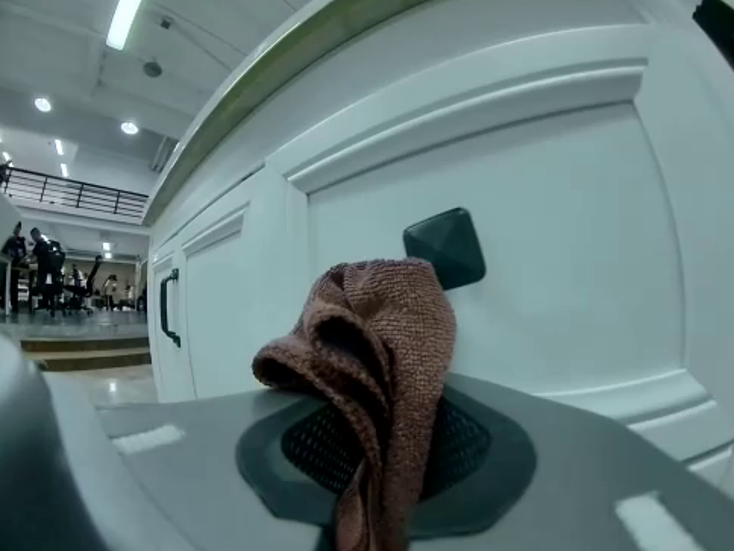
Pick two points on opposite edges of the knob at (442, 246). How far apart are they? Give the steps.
True span ≈ 3.0 cm
Edges: (432, 215), (456, 287)
Apparent span = sqrt((456 - 432)^2 + (287 - 215)^2) = 76 px
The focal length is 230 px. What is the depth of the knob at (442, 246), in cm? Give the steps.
Distance = focal length * true span / apparent span = 230 * 3.0 / 76 = 9.1 cm
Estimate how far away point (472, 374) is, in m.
0.10
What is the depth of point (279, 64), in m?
0.17
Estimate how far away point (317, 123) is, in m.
0.16
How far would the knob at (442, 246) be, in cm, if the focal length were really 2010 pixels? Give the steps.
Distance = focal length * true span / apparent span = 2010 * 3.0 / 76 = 79.3 cm
